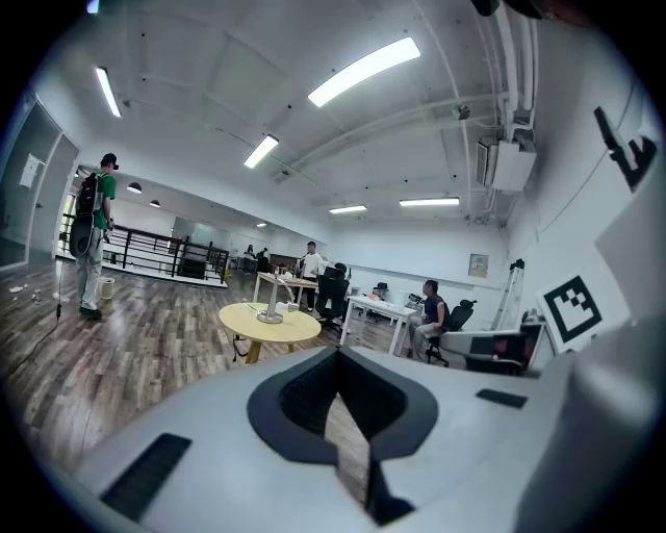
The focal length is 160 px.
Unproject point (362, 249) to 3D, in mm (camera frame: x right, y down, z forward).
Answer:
(932, -617, 5183)

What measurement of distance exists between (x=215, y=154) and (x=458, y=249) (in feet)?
21.34

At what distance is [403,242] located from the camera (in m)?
4.33

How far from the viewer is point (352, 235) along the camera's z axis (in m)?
5.54

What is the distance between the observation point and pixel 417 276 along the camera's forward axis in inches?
156.91

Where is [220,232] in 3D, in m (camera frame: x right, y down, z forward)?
(-4.512, -1.384, 5.314)

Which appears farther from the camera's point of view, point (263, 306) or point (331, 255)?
point (331, 255)

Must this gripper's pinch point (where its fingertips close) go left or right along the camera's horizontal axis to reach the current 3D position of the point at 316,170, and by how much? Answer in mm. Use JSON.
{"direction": "left", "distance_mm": 455}

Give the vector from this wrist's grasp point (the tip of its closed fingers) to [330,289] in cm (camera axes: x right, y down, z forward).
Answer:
(-7.9, 30.8, 241.8)

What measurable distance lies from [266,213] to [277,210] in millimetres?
357

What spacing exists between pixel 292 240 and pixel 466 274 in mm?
5652

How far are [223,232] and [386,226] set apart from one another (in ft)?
19.94

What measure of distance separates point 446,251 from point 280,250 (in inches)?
222.59

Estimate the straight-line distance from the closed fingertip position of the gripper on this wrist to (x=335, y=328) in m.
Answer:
2.91

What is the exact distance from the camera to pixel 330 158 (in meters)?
2.99

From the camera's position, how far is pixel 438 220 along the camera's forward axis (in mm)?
3735

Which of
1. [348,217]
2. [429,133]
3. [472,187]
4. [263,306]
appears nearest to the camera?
[263,306]

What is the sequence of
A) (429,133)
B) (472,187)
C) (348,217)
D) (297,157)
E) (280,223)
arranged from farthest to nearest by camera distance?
1. (348,217)
2. (280,223)
3. (297,157)
4. (472,187)
5. (429,133)

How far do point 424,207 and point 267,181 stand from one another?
4.38 meters

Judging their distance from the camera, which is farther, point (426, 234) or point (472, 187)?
point (426, 234)

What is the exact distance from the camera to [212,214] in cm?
479.0

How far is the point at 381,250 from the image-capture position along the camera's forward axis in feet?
15.60

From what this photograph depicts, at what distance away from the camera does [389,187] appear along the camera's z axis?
3.47 m

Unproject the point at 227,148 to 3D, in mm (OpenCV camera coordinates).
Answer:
(-2723, -3036, 2949)

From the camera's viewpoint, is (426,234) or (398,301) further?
(426,234)

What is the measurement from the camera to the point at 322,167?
339.0cm

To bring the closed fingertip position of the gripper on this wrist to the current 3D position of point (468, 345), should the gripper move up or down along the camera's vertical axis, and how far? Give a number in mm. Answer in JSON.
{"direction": "down", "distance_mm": 37}
